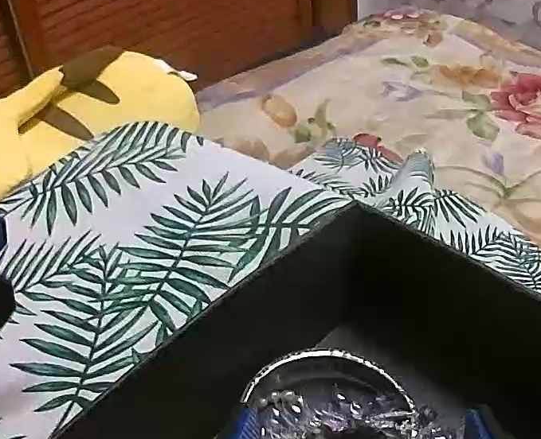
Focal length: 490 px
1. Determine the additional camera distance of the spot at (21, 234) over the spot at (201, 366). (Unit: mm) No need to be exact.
about 155 mm
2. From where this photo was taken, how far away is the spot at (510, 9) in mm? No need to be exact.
about 1670 mm
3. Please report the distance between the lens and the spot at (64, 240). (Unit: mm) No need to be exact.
about 284 mm
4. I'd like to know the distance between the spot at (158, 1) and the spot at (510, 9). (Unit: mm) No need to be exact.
about 1437 mm
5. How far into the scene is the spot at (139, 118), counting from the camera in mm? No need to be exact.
about 624 mm
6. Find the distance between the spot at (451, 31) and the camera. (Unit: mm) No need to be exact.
about 1141 mm
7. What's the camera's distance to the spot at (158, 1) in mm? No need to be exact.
about 908 mm
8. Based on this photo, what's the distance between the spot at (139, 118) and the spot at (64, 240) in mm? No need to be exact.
about 372 mm
